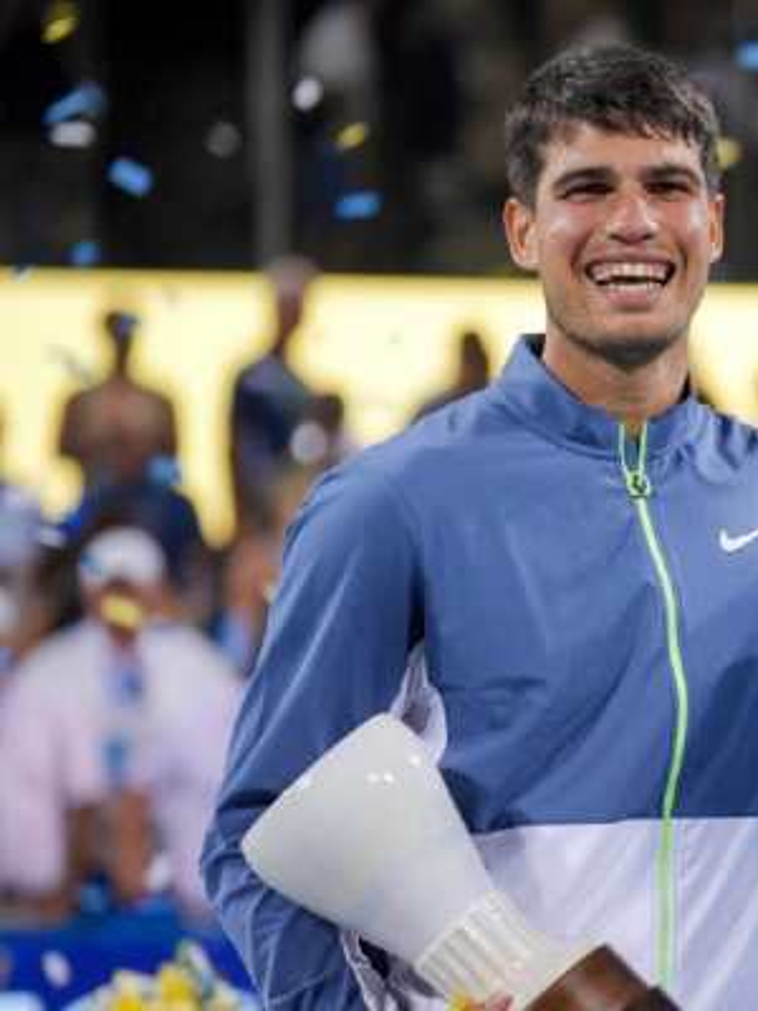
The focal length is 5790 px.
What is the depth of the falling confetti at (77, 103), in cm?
1789.1
